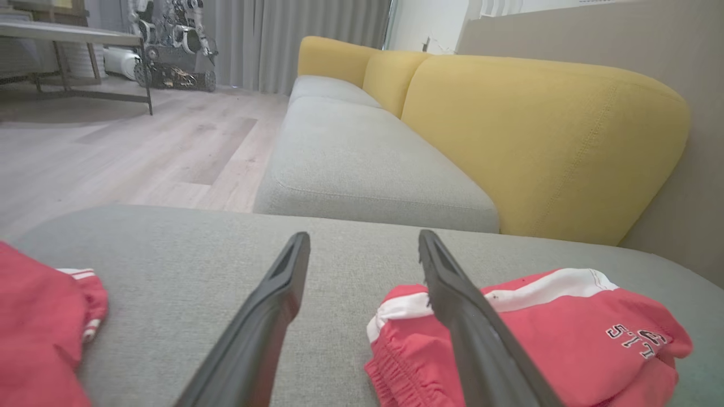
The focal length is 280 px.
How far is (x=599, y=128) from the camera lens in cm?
52.8

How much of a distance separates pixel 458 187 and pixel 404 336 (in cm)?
55.0

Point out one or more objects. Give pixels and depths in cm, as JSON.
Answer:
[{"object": "yellow back cushion", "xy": [537, 142], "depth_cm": 63.4}]

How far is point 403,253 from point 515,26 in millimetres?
1359

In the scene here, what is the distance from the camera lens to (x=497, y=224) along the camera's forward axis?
0.678m

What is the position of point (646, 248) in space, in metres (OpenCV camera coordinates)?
(0.703, 0.081, 0.651)

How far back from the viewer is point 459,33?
162.3 cm

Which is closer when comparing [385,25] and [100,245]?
[100,245]

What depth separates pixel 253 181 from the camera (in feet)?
4.154

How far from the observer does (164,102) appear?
212.6 centimetres

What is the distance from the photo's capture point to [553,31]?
97.8cm

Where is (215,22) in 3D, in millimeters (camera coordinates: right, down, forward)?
(-1583, -2099, 2900)

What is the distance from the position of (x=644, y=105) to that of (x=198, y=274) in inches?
31.21

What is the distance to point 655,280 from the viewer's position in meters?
0.409

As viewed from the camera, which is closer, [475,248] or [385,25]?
[475,248]

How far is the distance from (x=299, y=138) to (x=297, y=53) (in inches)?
119.75

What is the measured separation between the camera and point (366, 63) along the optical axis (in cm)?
252.4

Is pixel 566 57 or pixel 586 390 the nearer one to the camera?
pixel 586 390
